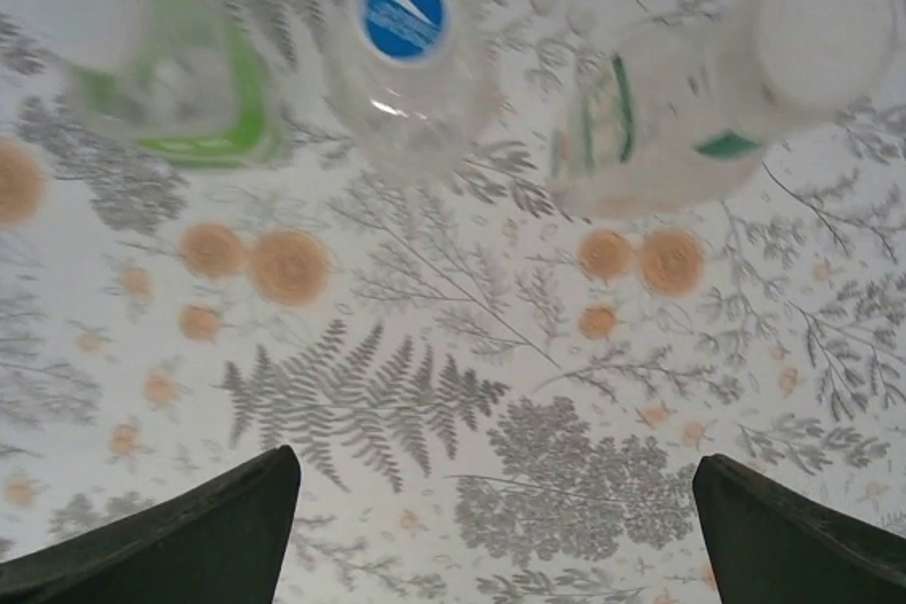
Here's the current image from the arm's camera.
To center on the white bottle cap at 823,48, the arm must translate right.
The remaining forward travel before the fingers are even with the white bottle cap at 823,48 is 8 centimetres.
